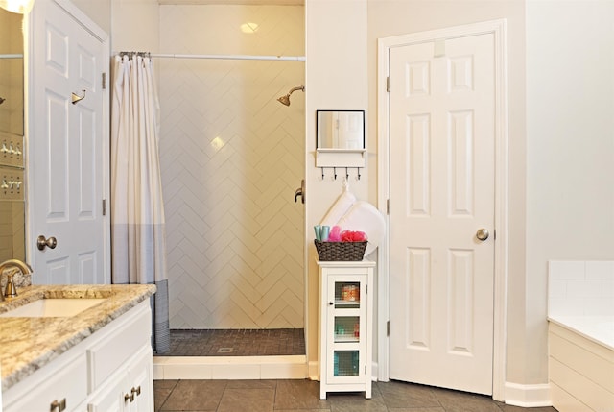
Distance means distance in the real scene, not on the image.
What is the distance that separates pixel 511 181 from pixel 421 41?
0.99 meters

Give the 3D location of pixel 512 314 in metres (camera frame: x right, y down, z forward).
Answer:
(1.16, 0.61, 2.51)

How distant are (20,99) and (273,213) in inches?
82.6

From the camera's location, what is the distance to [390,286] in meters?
2.79

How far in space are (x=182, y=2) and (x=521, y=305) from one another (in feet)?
11.1

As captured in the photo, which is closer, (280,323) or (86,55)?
(86,55)

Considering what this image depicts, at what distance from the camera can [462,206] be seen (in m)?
2.62

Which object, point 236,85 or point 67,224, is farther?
point 236,85

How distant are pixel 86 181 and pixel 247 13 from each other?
2.03 meters

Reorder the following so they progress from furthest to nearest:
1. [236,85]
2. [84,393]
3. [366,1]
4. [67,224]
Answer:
[236,85] > [366,1] > [67,224] > [84,393]

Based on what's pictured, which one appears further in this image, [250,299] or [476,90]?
[250,299]

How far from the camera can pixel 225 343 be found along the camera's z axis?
337 cm

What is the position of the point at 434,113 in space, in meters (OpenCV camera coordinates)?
(0.77, -0.55, 2.68)

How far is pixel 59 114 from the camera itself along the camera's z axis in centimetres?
231

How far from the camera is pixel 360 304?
2559 millimetres

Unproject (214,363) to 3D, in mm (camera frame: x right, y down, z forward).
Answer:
(-597, 1014, 2867)

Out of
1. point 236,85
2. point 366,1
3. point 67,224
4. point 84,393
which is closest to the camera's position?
point 84,393

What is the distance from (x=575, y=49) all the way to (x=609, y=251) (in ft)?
3.72

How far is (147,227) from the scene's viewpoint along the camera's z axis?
111 inches

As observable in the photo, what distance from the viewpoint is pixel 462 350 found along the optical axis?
2.63 m

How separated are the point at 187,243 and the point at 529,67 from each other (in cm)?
280

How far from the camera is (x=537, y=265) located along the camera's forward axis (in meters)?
2.48

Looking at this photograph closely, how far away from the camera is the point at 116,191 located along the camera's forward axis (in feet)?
9.16
